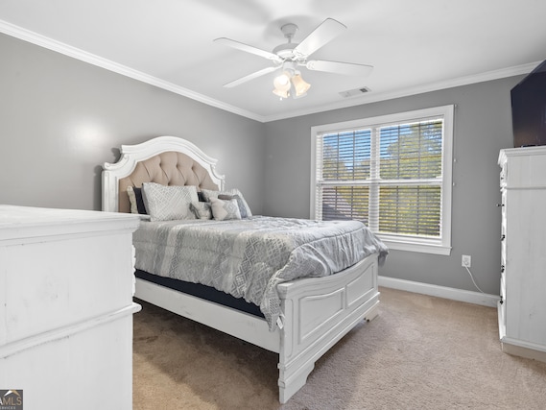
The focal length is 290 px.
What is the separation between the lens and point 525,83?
7.71ft

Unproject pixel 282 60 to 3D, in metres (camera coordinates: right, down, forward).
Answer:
(0.07, -1.06, 2.14)

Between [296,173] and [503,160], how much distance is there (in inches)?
96.9

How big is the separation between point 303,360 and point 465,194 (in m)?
2.53

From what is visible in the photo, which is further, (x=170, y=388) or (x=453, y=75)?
(x=453, y=75)

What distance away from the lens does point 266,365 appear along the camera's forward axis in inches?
71.0

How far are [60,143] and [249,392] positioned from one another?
2.39 m

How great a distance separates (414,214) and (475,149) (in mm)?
892

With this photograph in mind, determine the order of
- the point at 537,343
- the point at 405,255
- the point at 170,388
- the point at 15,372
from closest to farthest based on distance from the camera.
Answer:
the point at 15,372 → the point at 170,388 → the point at 537,343 → the point at 405,255

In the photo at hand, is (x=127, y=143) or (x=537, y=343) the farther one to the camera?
(x=127, y=143)

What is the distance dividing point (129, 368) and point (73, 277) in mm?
296

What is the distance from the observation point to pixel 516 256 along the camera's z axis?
198 cm

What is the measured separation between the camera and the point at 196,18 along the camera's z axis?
202cm

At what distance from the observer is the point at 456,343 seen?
2150mm

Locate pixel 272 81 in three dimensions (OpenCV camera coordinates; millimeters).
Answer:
(-12, -1317, 3092)

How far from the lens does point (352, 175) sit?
12.4 ft

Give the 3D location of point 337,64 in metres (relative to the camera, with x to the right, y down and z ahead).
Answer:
(0.47, -1.02, 2.12)

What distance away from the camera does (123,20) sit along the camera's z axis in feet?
6.73

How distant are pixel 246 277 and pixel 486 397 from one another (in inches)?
56.3

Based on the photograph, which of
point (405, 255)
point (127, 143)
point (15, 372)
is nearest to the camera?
point (15, 372)

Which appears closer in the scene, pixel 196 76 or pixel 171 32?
pixel 171 32

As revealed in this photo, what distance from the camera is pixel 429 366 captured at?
184 cm

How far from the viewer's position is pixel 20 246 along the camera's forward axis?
0.57 meters
